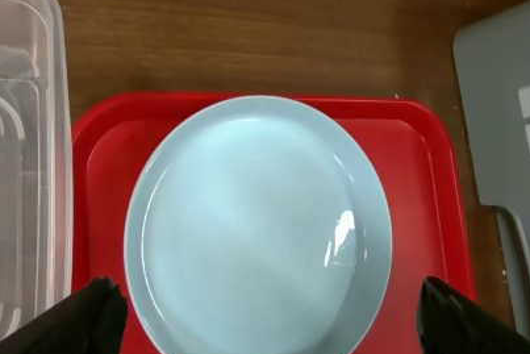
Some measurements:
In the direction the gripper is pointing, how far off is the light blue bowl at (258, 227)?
Around 16.2 centimetres forward.
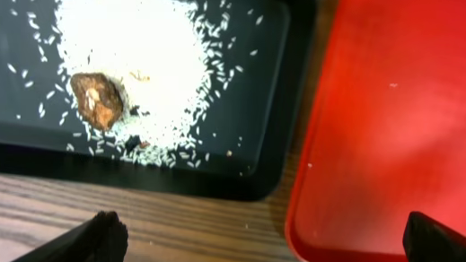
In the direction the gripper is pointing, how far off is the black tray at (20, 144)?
Around 11.8 centimetres forward.
